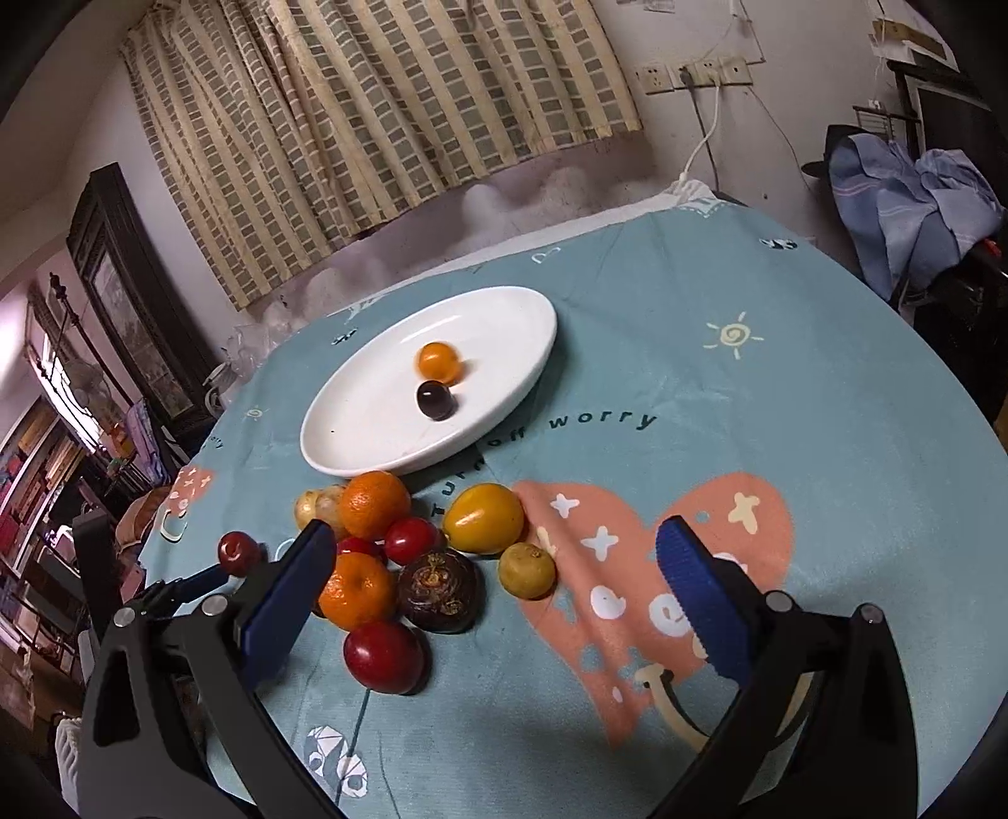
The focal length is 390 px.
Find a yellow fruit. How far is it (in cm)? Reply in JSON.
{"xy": [484, 518], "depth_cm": 18.8}
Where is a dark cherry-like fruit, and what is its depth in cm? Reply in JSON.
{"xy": [435, 399], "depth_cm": 29.3}
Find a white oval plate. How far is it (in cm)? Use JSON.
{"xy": [365, 422], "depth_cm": 35.6}
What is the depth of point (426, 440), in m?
0.292
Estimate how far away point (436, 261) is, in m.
1.115
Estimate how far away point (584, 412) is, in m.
0.255
